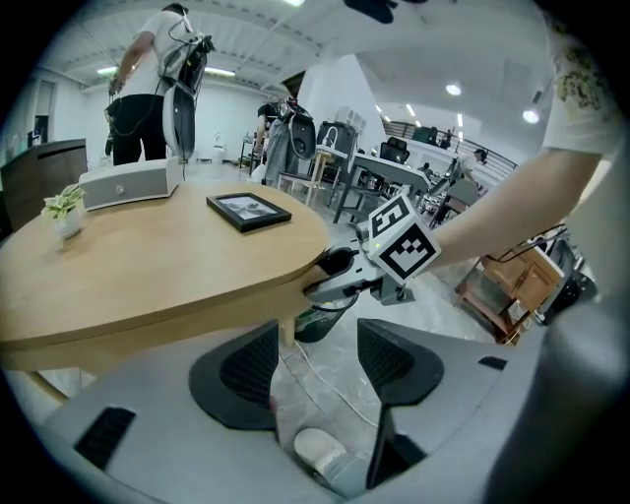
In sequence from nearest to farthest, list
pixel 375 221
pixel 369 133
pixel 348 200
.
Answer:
pixel 375 221, pixel 348 200, pixel 369 133

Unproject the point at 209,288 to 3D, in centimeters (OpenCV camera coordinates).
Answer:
(-10.6, 3.7, 12.1)

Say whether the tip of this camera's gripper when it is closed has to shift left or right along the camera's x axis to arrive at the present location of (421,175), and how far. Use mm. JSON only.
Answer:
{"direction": "right", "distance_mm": 770}

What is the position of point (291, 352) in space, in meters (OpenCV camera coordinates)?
(-0.104, 0.383, 0.481)

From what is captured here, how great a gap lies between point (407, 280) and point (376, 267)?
0.040m

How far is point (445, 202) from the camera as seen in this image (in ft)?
5.487

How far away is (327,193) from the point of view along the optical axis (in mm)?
2379

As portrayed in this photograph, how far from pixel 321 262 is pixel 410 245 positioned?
0.148 meters

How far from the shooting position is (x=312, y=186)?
1291mm

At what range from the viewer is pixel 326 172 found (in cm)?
239.5

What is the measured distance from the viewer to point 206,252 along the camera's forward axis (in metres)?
0.157

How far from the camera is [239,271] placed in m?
0.151

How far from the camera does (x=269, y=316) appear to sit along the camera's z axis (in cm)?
20.1

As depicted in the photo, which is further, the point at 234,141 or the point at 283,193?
the point at 234,141

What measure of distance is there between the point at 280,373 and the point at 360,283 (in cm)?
47.8

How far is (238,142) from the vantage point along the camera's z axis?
3.994 metres

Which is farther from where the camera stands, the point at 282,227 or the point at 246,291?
the point at 282,227

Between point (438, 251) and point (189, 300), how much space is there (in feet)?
0.834

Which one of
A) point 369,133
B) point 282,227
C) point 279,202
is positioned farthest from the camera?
point 369,133

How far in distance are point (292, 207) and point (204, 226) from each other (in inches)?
8.65

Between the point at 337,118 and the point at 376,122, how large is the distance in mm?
1867

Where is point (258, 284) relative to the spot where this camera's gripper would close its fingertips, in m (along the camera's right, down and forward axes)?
(-0.073, -0.016, 0.038)

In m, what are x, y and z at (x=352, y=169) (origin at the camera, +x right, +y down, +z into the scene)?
(0.343, -0.833, 1.404)

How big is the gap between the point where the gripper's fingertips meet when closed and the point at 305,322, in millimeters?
439

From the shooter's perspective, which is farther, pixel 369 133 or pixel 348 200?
pixel 369 133

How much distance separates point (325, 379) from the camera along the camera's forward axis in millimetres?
427

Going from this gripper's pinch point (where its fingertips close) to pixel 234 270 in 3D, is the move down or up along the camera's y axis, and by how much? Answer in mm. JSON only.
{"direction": "up", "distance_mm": 31}
